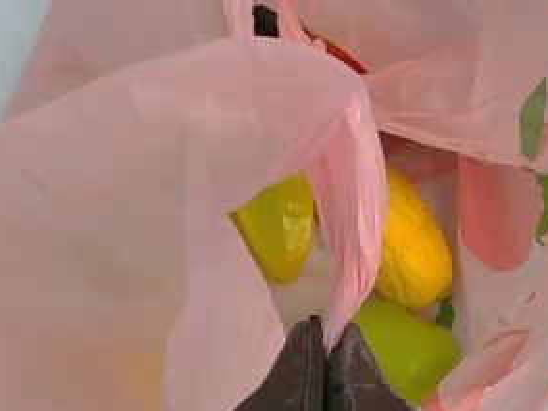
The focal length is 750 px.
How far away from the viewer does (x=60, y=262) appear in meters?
0.389

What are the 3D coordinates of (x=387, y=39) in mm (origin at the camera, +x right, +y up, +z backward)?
(55, 81, -366)

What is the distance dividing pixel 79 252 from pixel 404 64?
185 millimetres

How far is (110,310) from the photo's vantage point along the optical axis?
1.265 feet

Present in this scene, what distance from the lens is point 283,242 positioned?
382 mm

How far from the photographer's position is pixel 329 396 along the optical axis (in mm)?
105

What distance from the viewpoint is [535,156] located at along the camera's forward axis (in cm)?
31.5

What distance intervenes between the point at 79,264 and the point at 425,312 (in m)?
0.180

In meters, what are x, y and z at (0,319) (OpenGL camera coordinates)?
(-0.145, -0.061, -0.406)

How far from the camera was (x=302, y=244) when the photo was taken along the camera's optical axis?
38.3 cm

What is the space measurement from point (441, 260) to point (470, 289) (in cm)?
2.4

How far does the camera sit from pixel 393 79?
351mm

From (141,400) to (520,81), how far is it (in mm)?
242

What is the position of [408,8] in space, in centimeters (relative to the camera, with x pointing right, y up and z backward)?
(6.3, 9.3, -35.4)

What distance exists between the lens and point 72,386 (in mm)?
396

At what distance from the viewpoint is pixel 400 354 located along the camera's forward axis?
1.203 ft
